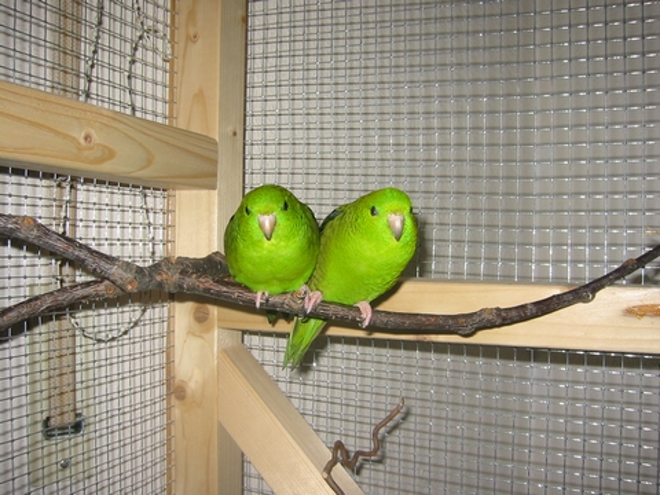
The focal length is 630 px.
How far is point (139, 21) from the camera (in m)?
0.493
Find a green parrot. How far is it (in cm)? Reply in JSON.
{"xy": [356, 260], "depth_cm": 41.7}
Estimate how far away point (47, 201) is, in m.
0.452
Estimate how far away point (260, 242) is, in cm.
40.2
